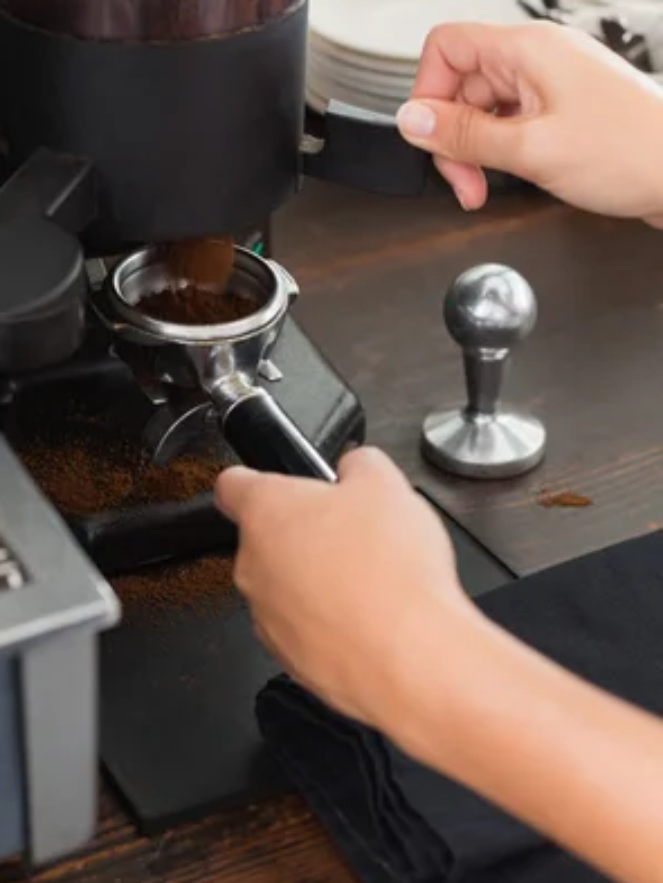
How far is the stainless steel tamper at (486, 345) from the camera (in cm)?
90.0
